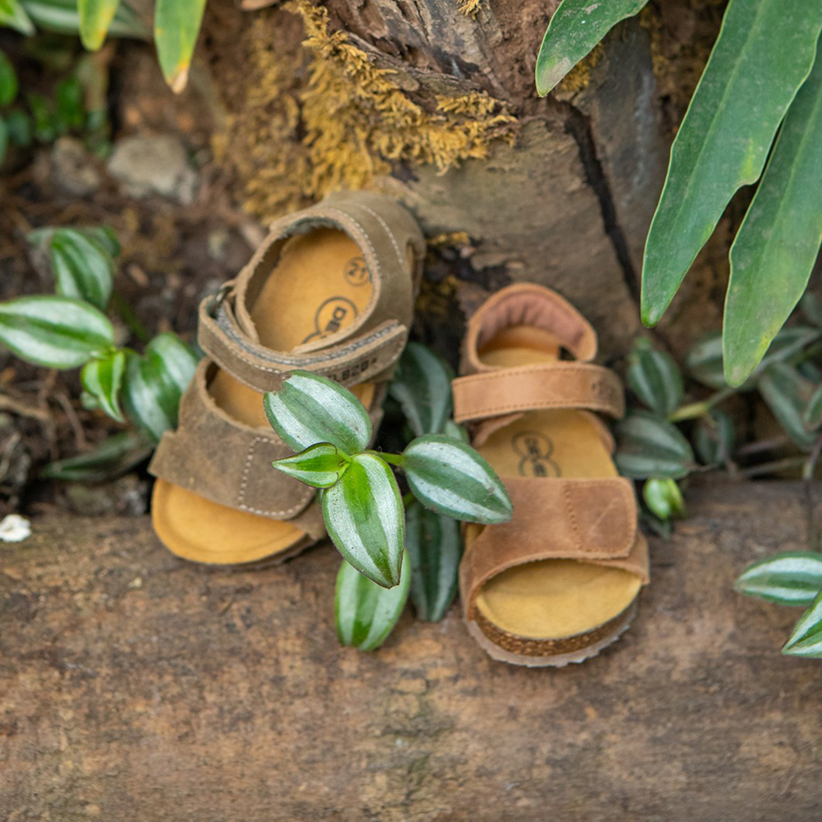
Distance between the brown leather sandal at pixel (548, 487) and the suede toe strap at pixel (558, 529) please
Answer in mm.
Approximately 17mm.
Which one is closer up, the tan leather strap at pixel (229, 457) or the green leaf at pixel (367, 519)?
The green leaf is nearer.
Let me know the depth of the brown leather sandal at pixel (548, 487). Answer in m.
The brown leather sandal at pixel (548, 487) sits about 0.456m away.
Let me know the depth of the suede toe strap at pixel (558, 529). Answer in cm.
Looks like 44.8cm.
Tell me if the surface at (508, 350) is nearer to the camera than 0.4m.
no
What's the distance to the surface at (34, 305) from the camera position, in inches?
18.2in.
